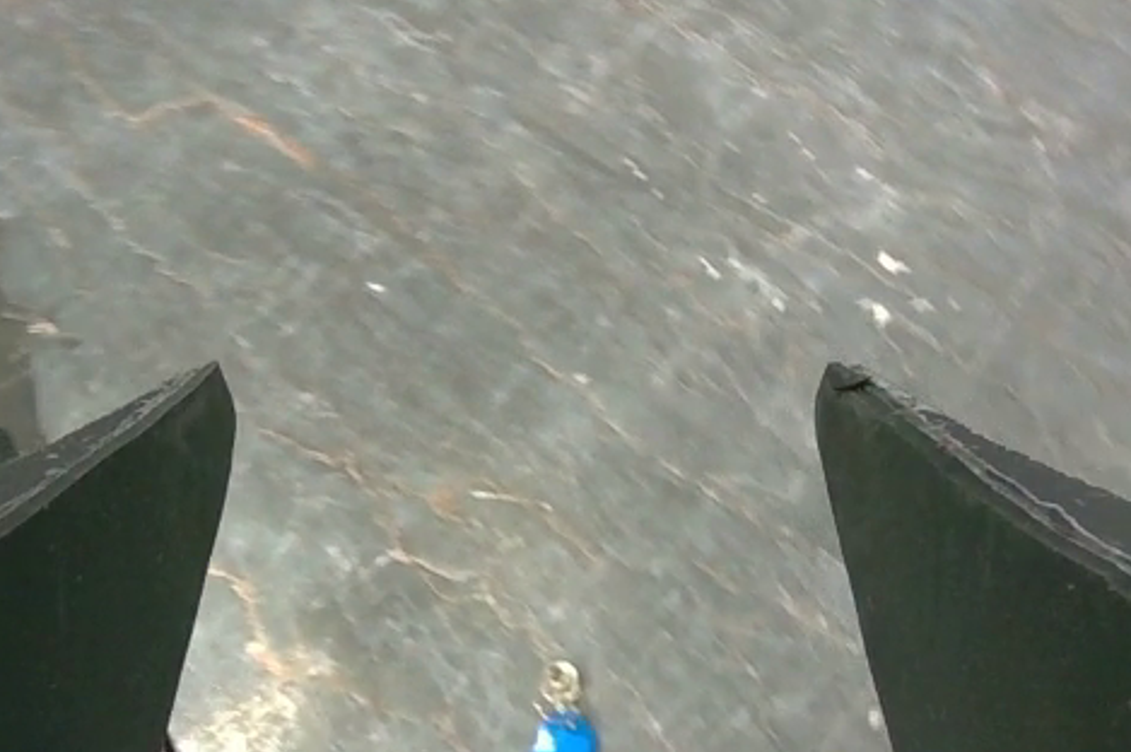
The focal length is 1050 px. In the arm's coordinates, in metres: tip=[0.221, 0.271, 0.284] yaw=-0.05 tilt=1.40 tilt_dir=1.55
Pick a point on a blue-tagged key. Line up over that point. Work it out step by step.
Blue-tagged key: pixel (563, 748)
Spot straight below the gripper: (623, 670)
Offset right in the image ≈ -0.023 m
Offset up in the image ≈ -0.027 m
Image right, in the arm's axes = (cos(yaw), sin(yaw)) = (cos(-0.05), sin(-0.05)) = (0.999, -0.050)
Image up, in the arm's axes = (-sin(yaw), cos(yaw)) = (0.050, 0.999)
Move = offset right × image right + offset up × image up = -0.023 × (0.999, -0.050) + (-0.027) × (0.050, 0.999) = (-0.024, -0.026) m
Goal = tip + move = (0.221, 0.271) + (-0.024, -0.026) = (0.197, 0.245) m
Length of the move = √((-0.024)² + (-0.026)²) = 0.035 m
Lined up before the move (within 0.02 m)? 0.035 ≥ 0.02, so no
